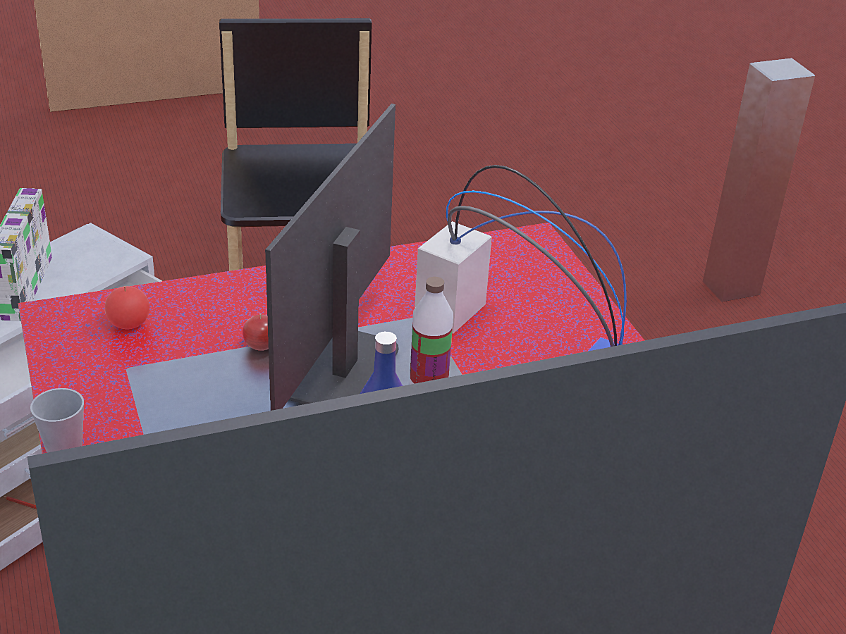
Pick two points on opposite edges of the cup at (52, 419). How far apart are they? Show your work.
True size ≈ 7.2 cm
Edges: (36, 423), (83, 414)
Size in the image = √((83 − 36)² + (423 − 414)²) = 48 px
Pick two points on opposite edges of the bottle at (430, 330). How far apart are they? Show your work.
True size ≈ 6.5 cm
Edges: (412, 330), (451, 332)
Size in the image = √((451 − 412)² + (332 − 330)²) = 39 px
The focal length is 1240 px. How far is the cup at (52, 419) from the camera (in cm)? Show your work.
Distance from the camera = focal length × true size / size in the image = 1240 × 7.2 / 48 = 186.0 cm
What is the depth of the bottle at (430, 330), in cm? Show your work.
Distance from the camera = focal length × true size / size in the image = 1240 × 6.5 / 39 = 206.7 cm
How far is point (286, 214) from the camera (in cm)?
334.1
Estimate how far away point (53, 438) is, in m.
1.93
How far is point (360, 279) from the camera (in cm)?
218.4
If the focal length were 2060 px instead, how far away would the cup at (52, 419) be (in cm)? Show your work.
Distance from the camera = focal length × true size / size in the image = 2060 × 7.2 / 48 = 309.0 cm
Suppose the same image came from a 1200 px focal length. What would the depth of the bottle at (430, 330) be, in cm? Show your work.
Distance from the camera = focal length × true size / size in the image = 1200 × 6.5 / 39 = 200.0 cm
